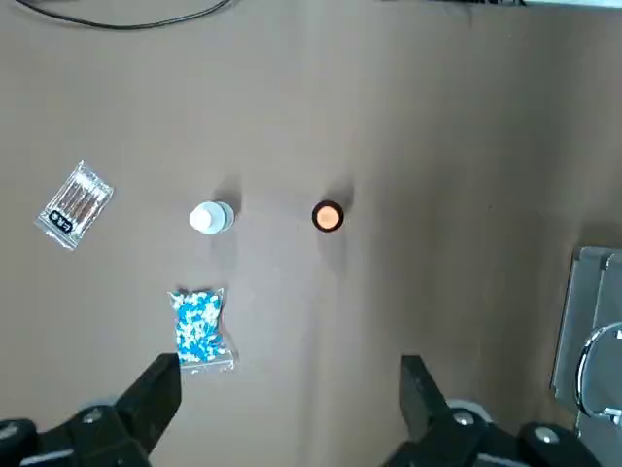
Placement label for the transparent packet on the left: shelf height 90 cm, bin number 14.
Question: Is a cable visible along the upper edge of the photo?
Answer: Yes, it is.

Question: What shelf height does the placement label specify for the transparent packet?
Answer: The placement label specifies a shelf height of 90 cm.

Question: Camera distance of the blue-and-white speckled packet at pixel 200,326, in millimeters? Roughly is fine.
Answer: About 606 mm.

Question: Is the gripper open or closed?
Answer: The gripper is open.

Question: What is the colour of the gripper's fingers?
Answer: Black

